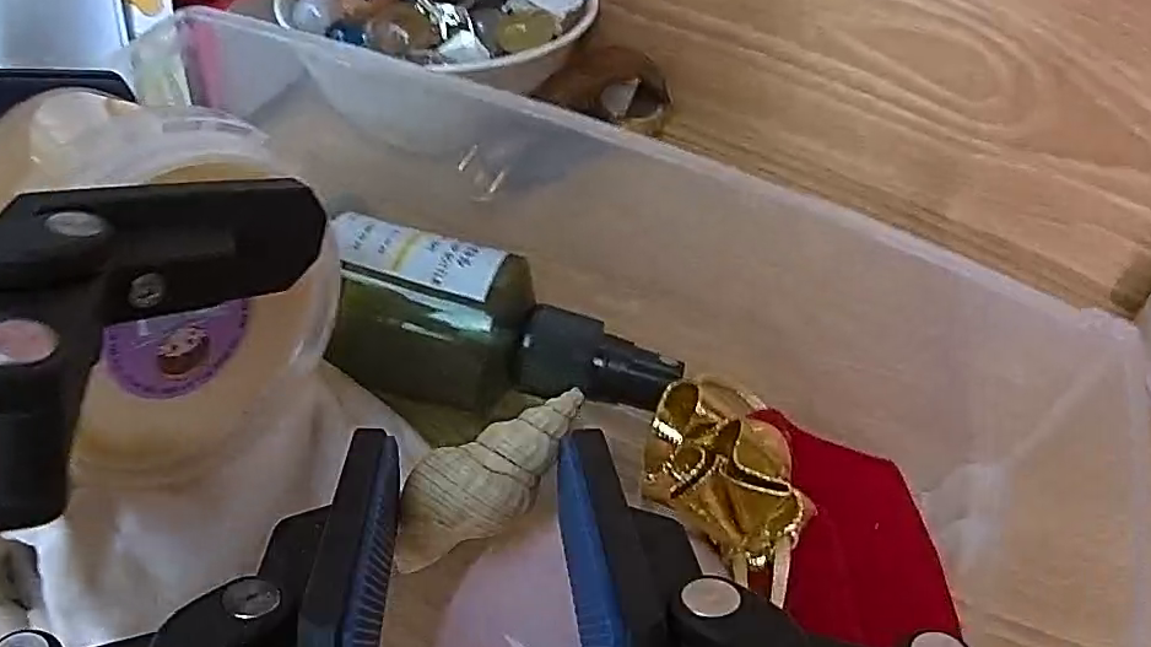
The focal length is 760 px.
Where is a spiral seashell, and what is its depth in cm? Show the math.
Location: (465, 492)
Endpoints: (471, 442), (509, 523)
Size in the image = √((509 − 471)² + (523 − 442)²) = 89 px
Physical size ≈ 1.5 cm
Distance from the camera = focal length × physical size ÷ size in the image = 760 × 1.5 ÷ 89 = 12.8 cm
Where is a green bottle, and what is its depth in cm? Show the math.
Location: (444, 321)
Endpoints: (479, 411), (519, 255)
Size in the image = √((519 − 479)² + (411 − 255)²) = 161 px
Physical size ≈ 3.7 cm
Distance from the camera = focal length × physical size ÷ size in the image = 760 × 3.7 ÷ 161 = 17.5 cm
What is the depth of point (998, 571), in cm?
13.8
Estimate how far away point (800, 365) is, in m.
0.17
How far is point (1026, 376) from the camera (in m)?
0.14
